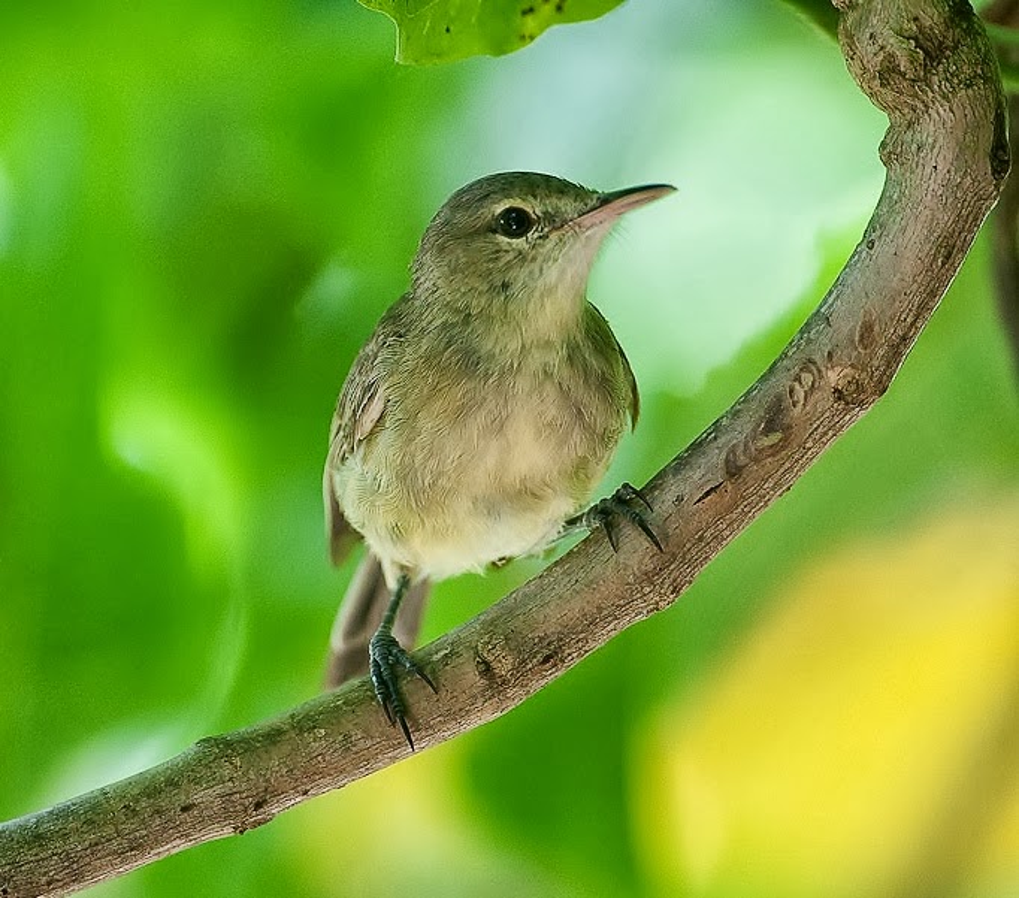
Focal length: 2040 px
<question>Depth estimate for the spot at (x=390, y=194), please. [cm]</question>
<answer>The camera is 32.5 centimetres from the spot at (x=390, y=194).</answer>
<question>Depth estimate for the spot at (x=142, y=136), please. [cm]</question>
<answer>The camera is 31.2 centimetres from the spot at (x=142, y=136).</answer>
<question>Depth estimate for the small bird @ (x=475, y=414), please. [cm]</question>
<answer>The camera is 28.1 centimetres from the small bird @ (x=475, y=414).</answer>
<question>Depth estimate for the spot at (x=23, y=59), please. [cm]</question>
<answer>The camera is 30.4 centimetres from the spot at (x=23, y=59).</answer>
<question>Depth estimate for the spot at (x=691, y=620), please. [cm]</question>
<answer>The camera is 31.3 centimetres from the spot at (x=691, y=620).</answer>
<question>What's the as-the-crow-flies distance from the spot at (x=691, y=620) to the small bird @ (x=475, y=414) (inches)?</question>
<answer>Best guess: 2.2 inches.</answer>
